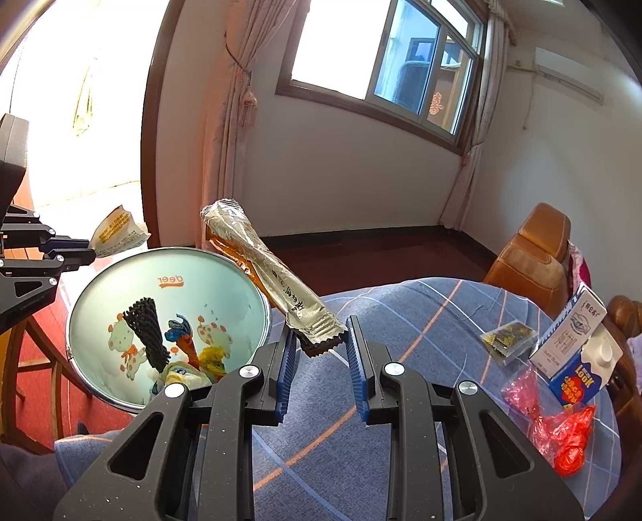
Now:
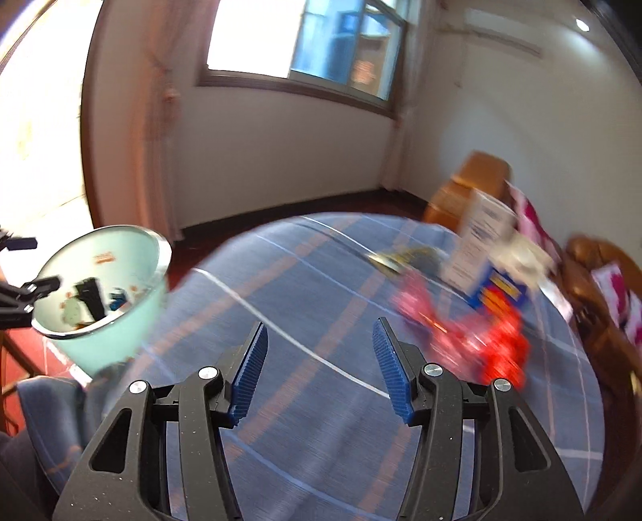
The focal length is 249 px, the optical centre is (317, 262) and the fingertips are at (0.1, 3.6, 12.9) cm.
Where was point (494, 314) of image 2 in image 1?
[570, 402]
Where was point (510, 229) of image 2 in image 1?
[599, 324]
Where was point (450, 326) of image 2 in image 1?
[545, 417]
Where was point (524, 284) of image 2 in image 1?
[599, 377]
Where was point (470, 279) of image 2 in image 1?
[557, 365]
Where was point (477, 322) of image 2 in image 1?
[563, 413]
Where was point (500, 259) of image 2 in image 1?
[586, 351]
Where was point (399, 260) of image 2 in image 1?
[506, 342]
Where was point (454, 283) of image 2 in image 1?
[541, 366]
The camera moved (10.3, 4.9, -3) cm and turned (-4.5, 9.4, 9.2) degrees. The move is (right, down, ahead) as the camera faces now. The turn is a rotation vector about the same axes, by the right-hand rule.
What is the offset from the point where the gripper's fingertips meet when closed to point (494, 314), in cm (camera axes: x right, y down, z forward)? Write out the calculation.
In image 1: (570, 402)
Lens distortion: too large to triangulate
Depth by eye ≈ 25.2 cm
Right of the camera ≈ 22.4 cm
Down from the camera ≈ 6.6 cm
From the fingertips = (right, down, depth) - fingertips = (22.4, 6.6, 25.2) - (0.1, 3.6, 12.9) = (22.3, 3.0, 12.3) cm
Between the fingers? no
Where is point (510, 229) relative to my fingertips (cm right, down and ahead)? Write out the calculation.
In image 1: (599, 324)
Lens distortion: too large to triangulate
Depth by eye ≈ 23.4 cm
Right of the camera ≈ 23.5 cm
Down from the camera ≈ -4.1 cm
From the fingertips = (right, down, depth) - fingertips = (23.5, -4.1, 23.4) - (0.1, 3.6, 12.9) = (23.4, -7.7, 10.5) cm
Between the fingers? no
